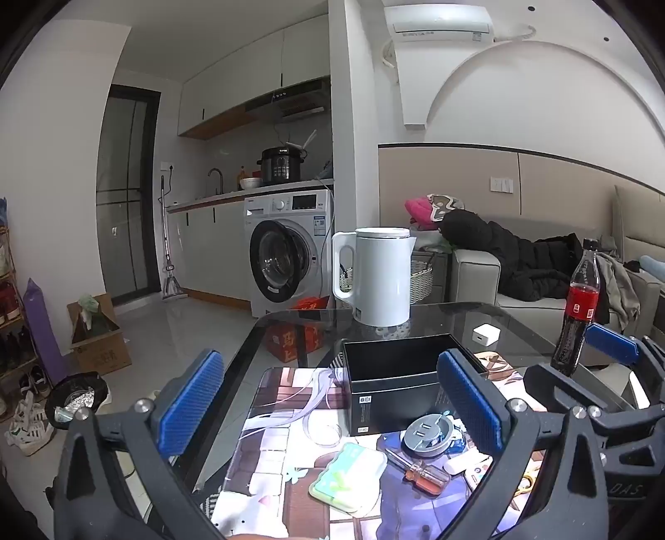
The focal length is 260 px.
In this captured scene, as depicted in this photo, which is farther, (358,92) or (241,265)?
(241,265)

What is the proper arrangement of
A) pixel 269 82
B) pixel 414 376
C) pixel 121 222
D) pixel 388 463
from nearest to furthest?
pixel 388 463 < pixel 414 376 < pixel 269 82 < pixel 121 222

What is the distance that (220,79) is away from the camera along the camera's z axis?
1687 millimetres

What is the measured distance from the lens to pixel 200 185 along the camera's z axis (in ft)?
8.038

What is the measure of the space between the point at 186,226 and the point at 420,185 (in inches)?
78.92

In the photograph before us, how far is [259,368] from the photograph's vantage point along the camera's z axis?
428 mm

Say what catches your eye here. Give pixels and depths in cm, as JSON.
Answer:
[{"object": "washing machine", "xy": [287, 249], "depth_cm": 140.0}, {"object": "printed mat", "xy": [290, 469], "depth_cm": 21.8}, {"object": "sofa", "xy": [528, 315], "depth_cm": 84.4}]

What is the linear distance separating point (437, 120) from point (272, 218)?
136.8cm

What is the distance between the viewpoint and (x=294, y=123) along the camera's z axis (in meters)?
1.927

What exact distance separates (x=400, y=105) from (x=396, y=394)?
197.5cm

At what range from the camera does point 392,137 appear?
5.403 feet

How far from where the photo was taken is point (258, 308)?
65.53 inches

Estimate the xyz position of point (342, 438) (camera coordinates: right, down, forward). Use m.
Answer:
(0.014, 0.198, 0.265)

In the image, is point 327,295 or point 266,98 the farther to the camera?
point 266,98

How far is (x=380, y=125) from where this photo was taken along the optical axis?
1655mm

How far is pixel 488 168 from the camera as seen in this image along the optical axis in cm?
140.6

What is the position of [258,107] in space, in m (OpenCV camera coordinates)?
(-0.575, -1.338, 1.645)

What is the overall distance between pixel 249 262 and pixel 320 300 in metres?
0.612
